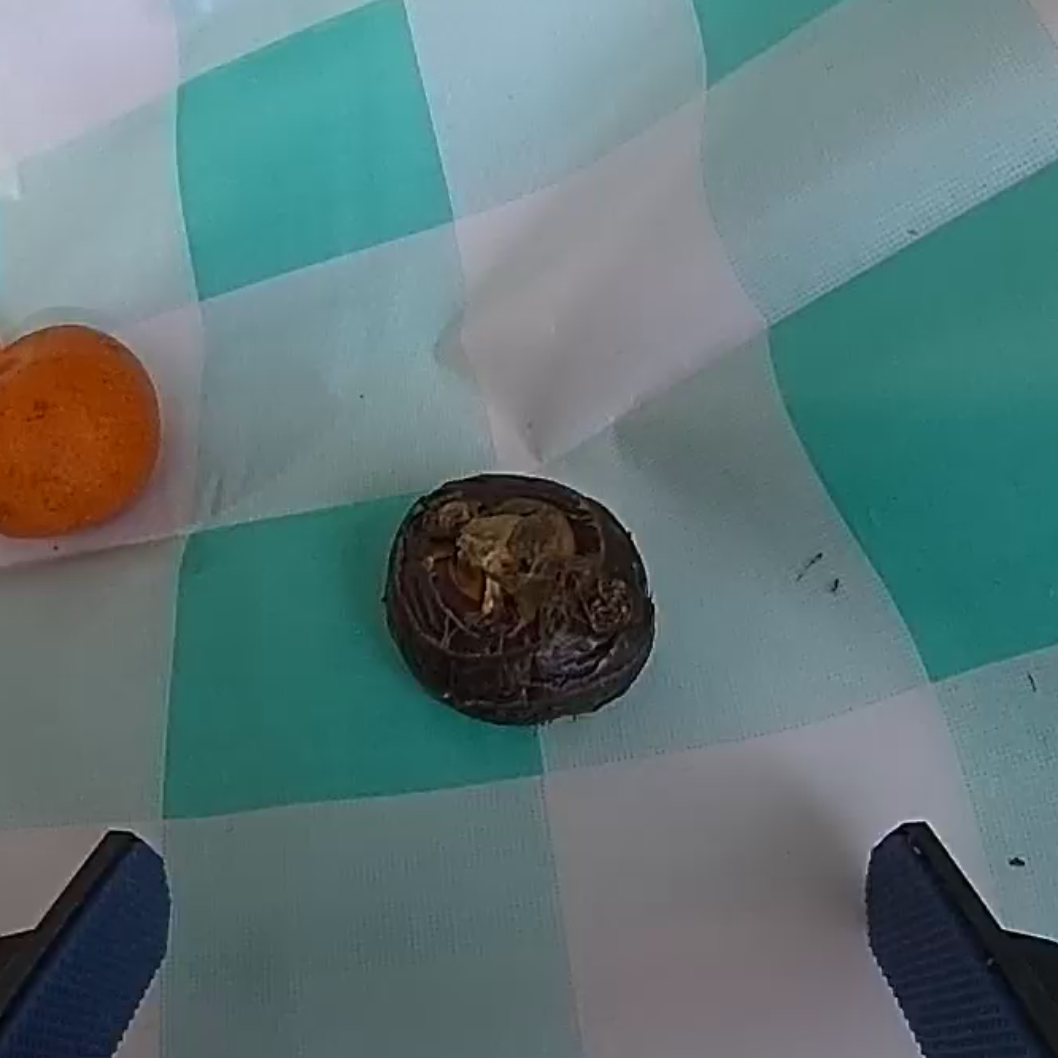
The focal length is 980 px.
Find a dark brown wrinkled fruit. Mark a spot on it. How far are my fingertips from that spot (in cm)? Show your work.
Where the fingertips would meet: pixel (531, 855), depth ≈ 12.9 cm
Dark brown wrinkled fruit: pixel (521, 599), depth ≈ 13.0 cm
Forward = object depth - fingertip depth = 13.0 - 12.9 = 0.1 cm
Right of the fingertips ≈ -0.1 cm
Down from the fingertips ≈ -3.5 cm
Straight-line distance = √(forward² + right² + down²) = √(0.1² + (-0.1)² + (-3.5)²) = 3.5 cm
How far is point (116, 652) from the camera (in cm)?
15.4
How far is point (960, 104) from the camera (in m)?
0.106
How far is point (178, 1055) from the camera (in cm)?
11.4
